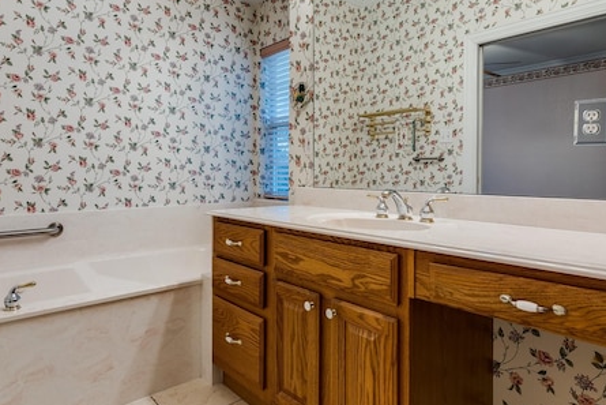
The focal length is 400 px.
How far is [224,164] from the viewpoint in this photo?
116 inches

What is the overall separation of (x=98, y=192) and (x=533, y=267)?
2.32 m

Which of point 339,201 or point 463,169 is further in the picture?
point 339,201

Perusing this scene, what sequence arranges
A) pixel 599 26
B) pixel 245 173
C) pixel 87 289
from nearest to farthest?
pixel 599 26 < pixel 87 289 < pixel 245 173

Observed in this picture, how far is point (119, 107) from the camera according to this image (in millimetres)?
2437

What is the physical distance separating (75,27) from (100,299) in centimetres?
157

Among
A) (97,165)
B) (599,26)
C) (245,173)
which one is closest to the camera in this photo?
(599,26)

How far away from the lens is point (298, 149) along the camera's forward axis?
89.7 inches

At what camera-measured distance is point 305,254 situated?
1.42 m

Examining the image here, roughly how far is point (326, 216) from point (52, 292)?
5.24 ft

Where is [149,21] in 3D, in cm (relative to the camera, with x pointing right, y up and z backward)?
(-100, 117, -251)

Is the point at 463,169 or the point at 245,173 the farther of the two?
the point at 245,173

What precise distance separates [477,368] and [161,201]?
207cm

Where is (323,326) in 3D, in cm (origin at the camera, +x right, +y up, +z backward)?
(7, -42, -139)

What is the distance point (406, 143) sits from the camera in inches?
70.2

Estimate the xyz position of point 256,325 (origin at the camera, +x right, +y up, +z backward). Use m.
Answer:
(-0.19, -0.49, -1.65)

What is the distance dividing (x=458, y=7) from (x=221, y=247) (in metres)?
1.42

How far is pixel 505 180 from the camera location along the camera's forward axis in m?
1.44

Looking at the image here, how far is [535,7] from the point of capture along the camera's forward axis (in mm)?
1353

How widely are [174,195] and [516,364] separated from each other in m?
2.15

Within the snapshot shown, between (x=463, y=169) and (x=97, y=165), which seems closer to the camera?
(x=463, y=169)

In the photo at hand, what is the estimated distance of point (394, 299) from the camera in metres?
1.16

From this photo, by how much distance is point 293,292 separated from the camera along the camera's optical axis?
1.47 m
